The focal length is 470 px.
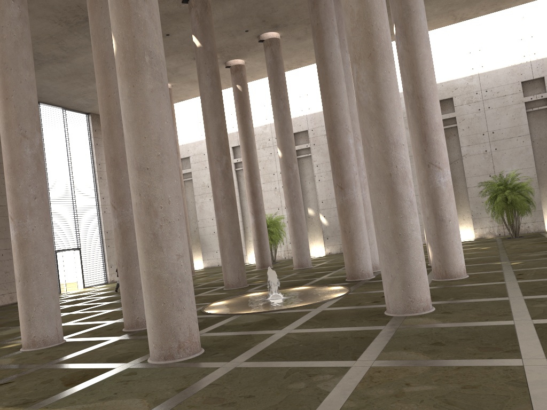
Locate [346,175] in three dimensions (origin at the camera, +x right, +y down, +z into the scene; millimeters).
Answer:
(2166, -881, 14073)

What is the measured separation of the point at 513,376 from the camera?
15.5ft

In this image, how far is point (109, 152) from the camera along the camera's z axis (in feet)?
35.1

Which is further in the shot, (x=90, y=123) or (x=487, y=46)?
(x=90, y=123)

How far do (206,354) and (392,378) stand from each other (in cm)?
322

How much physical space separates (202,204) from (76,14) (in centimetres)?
1532

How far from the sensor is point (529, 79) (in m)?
22.9

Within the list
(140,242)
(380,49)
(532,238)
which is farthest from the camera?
(532,238)

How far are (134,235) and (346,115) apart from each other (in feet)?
23.9

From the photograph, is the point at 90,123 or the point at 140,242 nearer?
the point at 140,242

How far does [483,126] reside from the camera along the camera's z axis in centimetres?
2375

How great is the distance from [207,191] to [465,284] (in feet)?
71.5

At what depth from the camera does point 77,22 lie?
58.3ft

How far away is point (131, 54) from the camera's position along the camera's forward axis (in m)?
7.43

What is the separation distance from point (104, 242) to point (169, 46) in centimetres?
1330

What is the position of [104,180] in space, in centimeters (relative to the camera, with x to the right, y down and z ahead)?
(-1045, -154, 2936)

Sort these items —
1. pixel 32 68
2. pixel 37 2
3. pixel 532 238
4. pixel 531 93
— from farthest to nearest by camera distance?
pixel 531 93 → pixel 532 238 → pixel 37 2 → pixel 32 68

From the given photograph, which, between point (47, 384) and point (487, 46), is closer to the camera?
point (47, 384)

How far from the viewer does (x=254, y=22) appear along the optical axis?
19736 millimetres

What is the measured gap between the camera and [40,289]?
986cm

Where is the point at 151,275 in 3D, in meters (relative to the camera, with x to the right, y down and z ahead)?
(-1.86, 1.08, 7.25)

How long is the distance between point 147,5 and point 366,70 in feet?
12.7

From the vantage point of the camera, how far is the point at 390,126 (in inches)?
329
